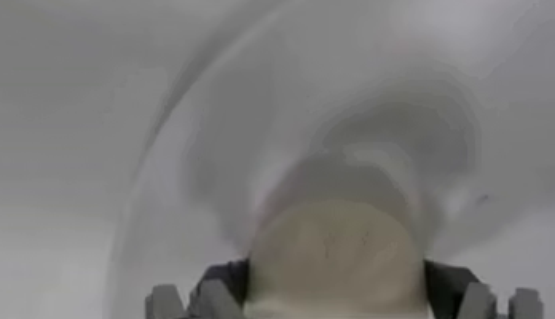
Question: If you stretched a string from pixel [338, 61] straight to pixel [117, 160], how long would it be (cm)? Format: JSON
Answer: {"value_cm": 11.1}

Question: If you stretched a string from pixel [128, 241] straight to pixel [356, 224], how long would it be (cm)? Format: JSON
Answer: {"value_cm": 10.0}

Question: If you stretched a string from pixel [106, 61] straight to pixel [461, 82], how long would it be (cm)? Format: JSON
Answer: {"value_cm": 16.2}

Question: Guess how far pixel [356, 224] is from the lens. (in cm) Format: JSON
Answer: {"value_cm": 22.4}

